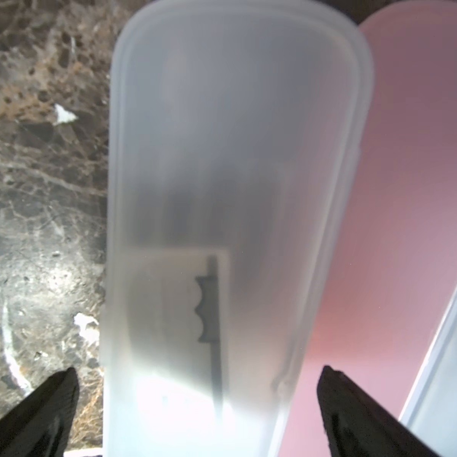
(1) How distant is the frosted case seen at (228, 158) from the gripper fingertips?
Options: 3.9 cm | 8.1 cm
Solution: 8.1 cm
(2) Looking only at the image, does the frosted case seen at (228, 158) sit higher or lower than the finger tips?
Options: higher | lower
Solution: higher
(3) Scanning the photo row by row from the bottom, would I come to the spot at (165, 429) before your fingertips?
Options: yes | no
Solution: yes
